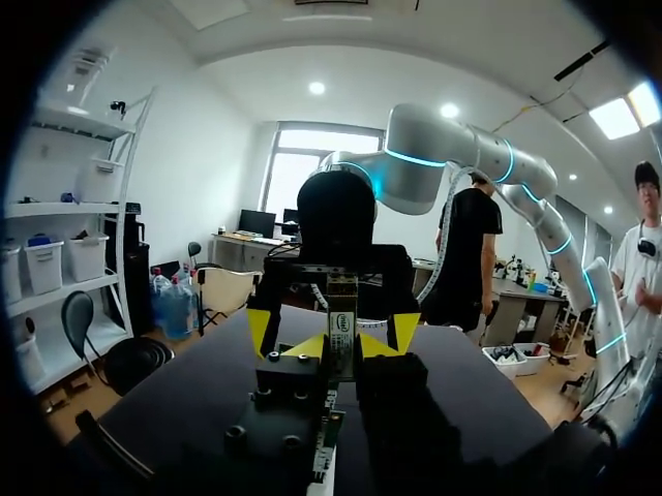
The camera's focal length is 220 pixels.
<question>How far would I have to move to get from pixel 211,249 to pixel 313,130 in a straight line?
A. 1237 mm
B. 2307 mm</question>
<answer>B</answer>
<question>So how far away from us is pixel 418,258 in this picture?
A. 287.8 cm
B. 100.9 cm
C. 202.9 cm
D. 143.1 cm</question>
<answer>A</answer>
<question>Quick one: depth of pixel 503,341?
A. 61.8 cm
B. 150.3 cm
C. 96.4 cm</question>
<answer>B</answer>
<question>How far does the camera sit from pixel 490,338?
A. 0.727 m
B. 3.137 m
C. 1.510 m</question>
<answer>C</answer>
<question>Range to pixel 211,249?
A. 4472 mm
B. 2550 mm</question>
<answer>B</answer>
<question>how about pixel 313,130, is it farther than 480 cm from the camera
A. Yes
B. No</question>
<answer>B</answer>
